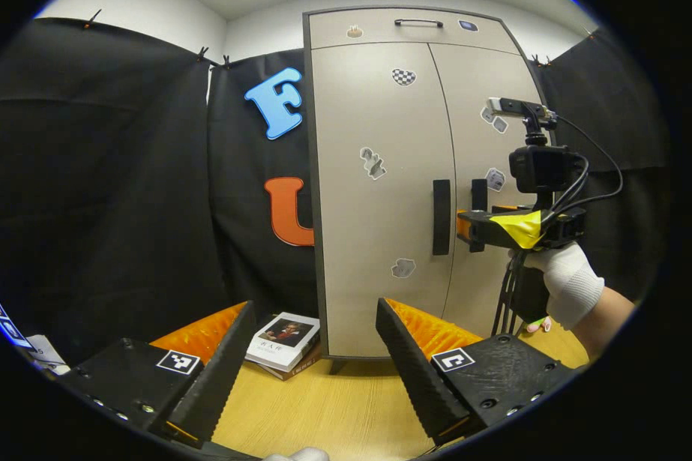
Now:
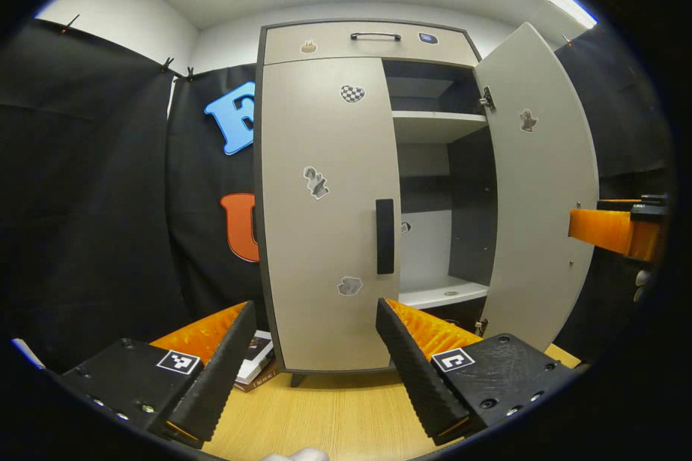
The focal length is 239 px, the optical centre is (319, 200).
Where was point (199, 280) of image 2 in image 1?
[242, 266]
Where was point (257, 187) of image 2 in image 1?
[312, 168]
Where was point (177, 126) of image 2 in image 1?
[217, 112]
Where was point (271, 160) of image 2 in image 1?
[325, 142]
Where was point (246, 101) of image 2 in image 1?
[286, 87]
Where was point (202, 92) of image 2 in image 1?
[241, 79]
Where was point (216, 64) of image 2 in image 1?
[251, 52]
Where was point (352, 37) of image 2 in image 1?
[396, 23]
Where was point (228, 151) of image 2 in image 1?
[271, 135]
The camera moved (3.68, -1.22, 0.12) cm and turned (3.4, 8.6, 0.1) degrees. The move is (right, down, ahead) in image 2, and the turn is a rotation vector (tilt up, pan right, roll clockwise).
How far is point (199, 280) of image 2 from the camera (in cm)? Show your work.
Match in image 1: (242, 266)
Lens distortion: too large to triangulate
Depth by eye ≈ 88.9 cm
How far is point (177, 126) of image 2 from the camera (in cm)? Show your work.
Match in image 1: (217, 112)
Lens distortion: too large to triangulate
Depth by eye ≈ 86.9 cm
